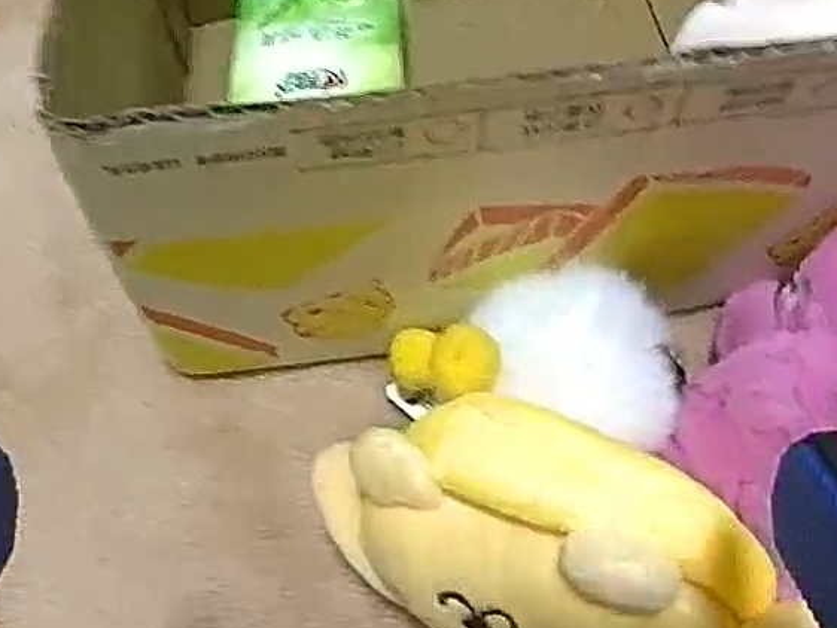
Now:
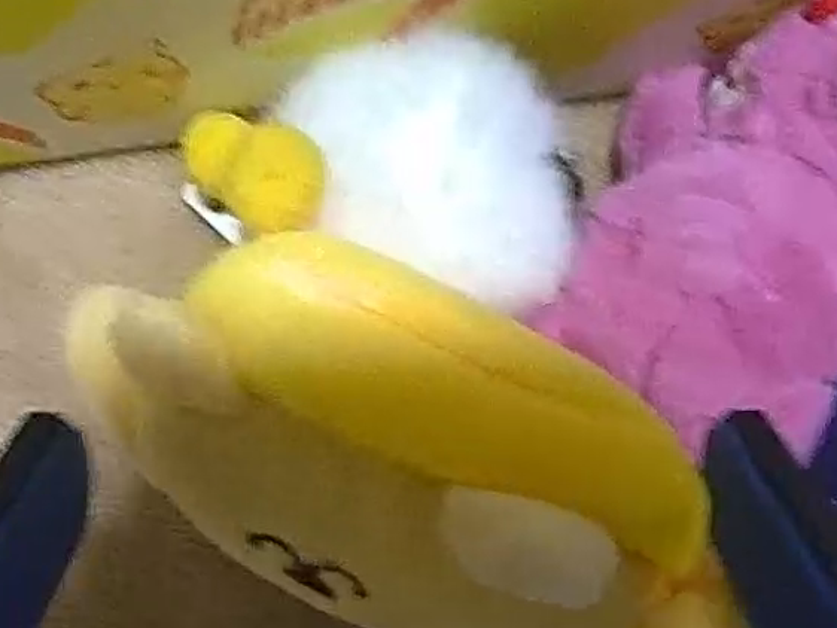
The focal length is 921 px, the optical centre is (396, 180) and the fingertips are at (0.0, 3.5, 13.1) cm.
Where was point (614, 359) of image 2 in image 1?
[711, 484]
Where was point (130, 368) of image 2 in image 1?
[359, 480]
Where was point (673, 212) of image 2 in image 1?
[748, 375]
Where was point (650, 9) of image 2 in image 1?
[726, 240]
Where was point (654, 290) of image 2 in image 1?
[736, 432]
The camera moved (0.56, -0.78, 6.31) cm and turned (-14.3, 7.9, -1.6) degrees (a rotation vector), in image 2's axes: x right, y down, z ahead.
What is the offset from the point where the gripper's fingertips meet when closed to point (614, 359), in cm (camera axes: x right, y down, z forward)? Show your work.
In image 1: (711, 484)
Lens distortion: too large to triangulate
Depth ≈ 14.0 cm
Right of the camera = (x - centre x) × depth / focal length = (614 - 396) × 14.0 / 921 = 3.3 cm
Down from the camera = (y - centre y) × depth / focal length = (359 - 180) × 14.0 / 921 = 2.7 cm
From the fingertips = (right, down, depth) - fingertips = (3.3, 2.7, 14.0) - (0.0, 3.5, 13.1) = (3.3, -0.8, 0.9) cm
Between the fingers? maybe
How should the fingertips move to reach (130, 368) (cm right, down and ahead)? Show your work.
In image 1: (359, 480)
Lens distortion: too large to triangulate
Depth ≈ 11.5 cm
Right of the camera ≈ -3.5 cm
Down from the camera ≈ 2.5 cm
From the fingertips = (right, down, depth) - fingertips = (-3.5, 2.5, 11.5) - (0.0, 3.5, 13.1) = (-3.5, -1.0, -1.6) cm
Between the fingers? maybe
